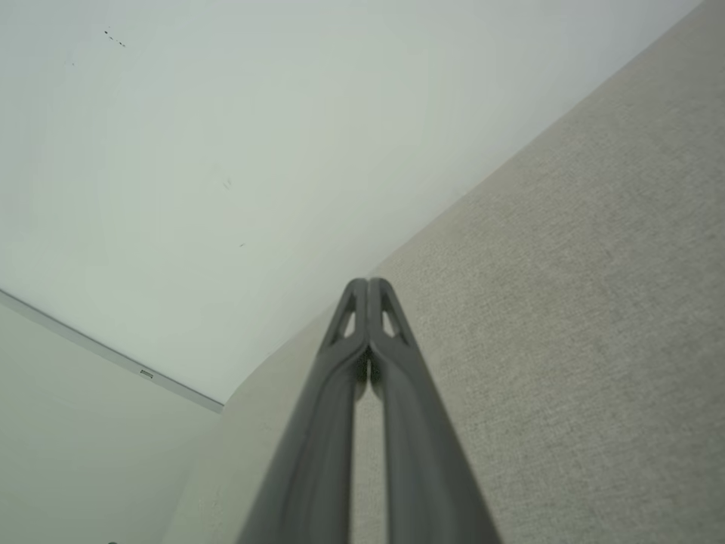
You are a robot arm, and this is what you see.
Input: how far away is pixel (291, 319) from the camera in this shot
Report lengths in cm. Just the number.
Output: 88.0
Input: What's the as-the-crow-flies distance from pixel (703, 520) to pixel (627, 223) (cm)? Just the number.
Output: 16.7
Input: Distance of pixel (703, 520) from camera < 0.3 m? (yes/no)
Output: Yes
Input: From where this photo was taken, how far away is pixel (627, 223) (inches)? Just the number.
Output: 9.2
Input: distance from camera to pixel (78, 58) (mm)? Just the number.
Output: 588
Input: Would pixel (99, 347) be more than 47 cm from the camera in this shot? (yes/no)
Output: Yes
